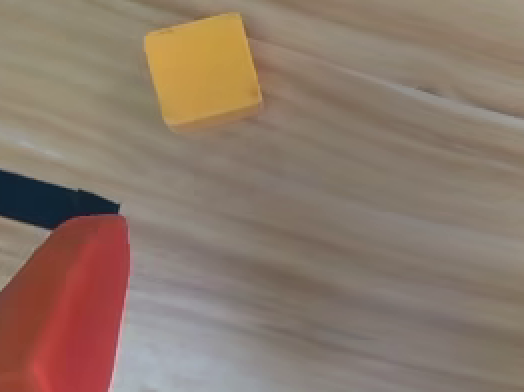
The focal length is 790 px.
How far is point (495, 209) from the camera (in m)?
0.356
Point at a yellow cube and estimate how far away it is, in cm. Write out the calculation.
Location: (199, 61)
Edge pixels: (190, 22), (216, 124)
Size in the image = √((216 - 190)² + (124 - 22)²) = 105 px
True size ≈ 4.2 cm
Distance from the camera = focal length · true size / size in the image = 790 · 4.2 / 105 = 31.6 cm
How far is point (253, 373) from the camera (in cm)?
34.7
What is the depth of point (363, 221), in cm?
35.2
